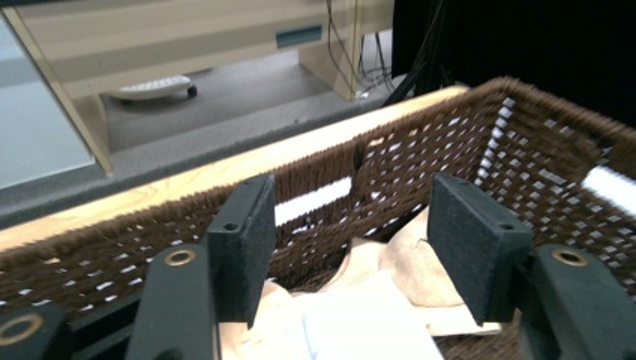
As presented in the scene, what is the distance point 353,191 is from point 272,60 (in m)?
2.064

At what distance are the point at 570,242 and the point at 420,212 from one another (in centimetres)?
11.4

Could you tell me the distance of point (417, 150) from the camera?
252mm

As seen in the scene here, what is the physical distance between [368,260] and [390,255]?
1.8 cm

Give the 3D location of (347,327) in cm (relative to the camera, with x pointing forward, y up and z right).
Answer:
(20.2, -9.2, 1.8)

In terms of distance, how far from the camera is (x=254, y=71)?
2011 mm

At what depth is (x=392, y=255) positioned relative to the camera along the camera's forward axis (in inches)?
9.99

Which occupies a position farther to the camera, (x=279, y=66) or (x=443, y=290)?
(x=279, y=66)

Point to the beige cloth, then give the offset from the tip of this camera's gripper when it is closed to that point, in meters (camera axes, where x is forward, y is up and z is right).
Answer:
[413, 266], offset (0.127, -0.056, 0.061)

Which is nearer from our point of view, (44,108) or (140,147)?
(44,108)

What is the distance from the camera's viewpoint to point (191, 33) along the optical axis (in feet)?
3.915

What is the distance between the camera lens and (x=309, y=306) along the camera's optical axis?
8.52 inches

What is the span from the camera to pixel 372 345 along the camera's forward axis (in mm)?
197

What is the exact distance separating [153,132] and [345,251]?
5.004 feet

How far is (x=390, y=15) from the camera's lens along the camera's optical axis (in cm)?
154.4

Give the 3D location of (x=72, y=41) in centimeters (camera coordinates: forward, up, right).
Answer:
(103.8, 44.7, -79.0)

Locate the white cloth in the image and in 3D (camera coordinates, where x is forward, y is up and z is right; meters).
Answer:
(368, 323), at (0.206, -0.091, 0.032)

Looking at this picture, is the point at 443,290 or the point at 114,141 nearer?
the point at 443,290

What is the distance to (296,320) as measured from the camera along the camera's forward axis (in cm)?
20.9
